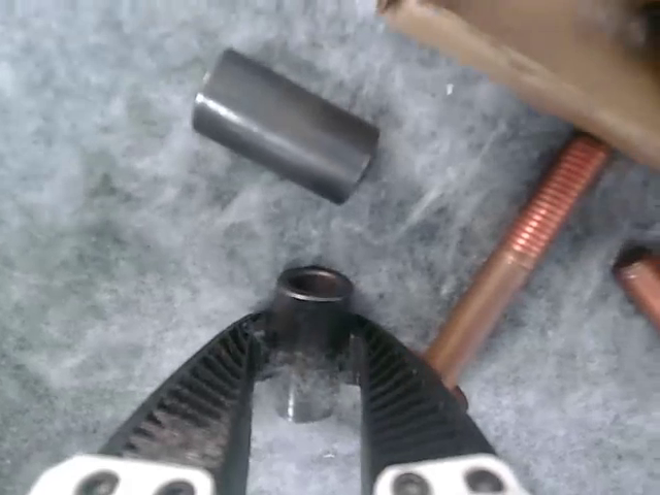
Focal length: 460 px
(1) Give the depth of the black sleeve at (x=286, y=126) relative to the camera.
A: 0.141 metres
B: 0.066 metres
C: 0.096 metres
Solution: C
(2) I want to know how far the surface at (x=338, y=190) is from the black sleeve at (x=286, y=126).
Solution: 0.017 metres
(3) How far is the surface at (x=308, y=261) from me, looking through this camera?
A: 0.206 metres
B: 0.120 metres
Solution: B
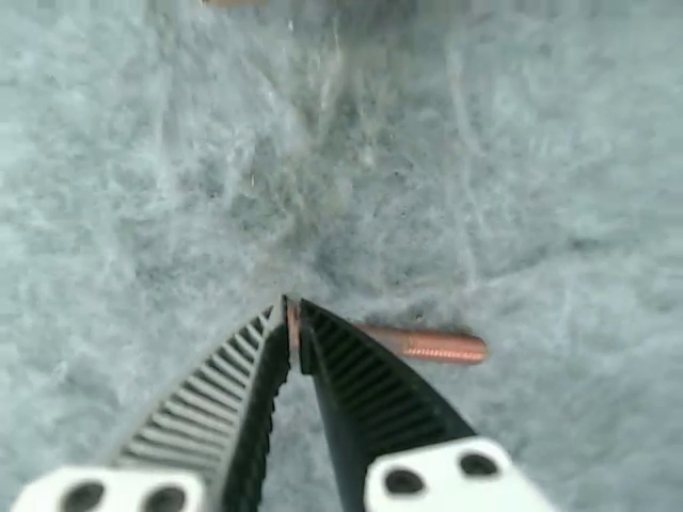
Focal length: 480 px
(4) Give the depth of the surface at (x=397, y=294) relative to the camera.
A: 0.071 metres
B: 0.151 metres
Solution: B
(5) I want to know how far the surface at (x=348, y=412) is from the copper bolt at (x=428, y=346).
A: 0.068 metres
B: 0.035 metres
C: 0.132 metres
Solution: A
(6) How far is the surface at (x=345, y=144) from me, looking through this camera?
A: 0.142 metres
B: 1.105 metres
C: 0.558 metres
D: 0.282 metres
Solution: A
